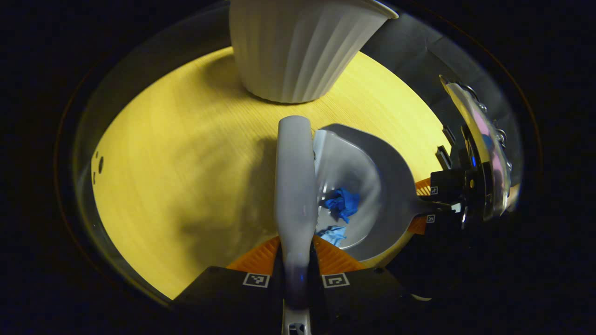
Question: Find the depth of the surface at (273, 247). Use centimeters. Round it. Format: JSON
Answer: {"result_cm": 12}

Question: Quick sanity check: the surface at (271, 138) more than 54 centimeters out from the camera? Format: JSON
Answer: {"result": false}

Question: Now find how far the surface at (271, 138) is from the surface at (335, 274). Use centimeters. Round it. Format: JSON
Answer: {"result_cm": 21}

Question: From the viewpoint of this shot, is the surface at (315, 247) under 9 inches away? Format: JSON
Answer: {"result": true}

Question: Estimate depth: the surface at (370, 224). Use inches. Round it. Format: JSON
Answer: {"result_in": 8}

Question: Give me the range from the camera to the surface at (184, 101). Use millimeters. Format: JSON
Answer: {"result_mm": 207}

